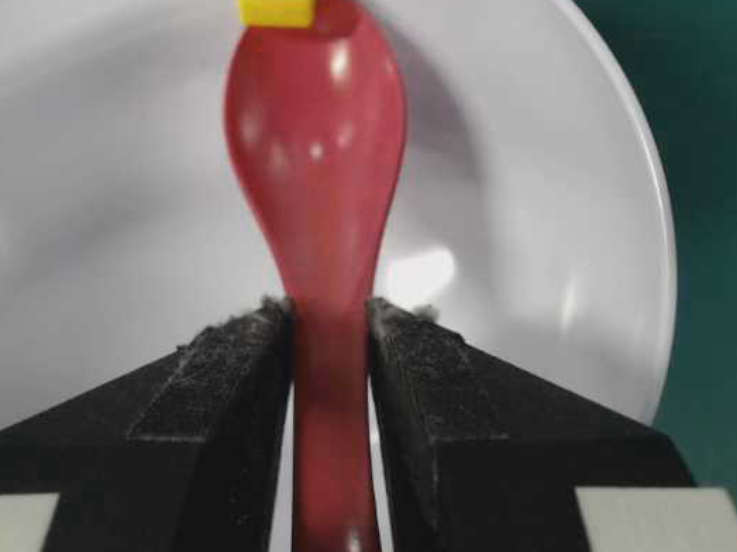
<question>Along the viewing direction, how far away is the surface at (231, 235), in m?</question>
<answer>It's 0.234 m away.</answer>
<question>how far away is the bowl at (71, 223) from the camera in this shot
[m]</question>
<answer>It's 0.210 m away.</answer>
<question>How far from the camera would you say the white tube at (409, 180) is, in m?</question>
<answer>This photo doesn't show any white tube.</answer>
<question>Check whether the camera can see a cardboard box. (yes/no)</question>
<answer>no</answer>
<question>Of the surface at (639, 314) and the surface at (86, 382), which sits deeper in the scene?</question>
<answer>The surface at (86, 382), by depth.</answer>
